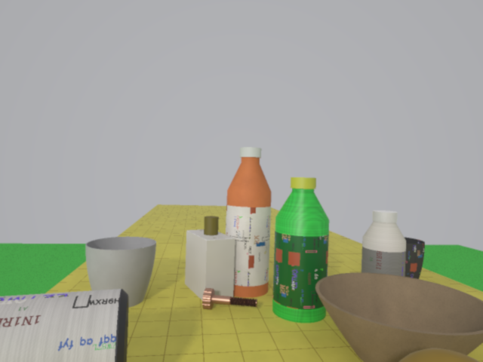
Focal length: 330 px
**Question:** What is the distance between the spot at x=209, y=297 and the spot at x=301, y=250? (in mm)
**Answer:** 120

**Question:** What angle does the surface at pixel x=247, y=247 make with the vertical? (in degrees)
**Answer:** 0

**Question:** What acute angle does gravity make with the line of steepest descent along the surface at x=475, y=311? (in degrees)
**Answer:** 31

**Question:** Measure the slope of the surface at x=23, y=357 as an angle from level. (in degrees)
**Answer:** 67

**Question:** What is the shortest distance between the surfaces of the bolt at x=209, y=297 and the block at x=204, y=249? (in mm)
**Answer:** 6

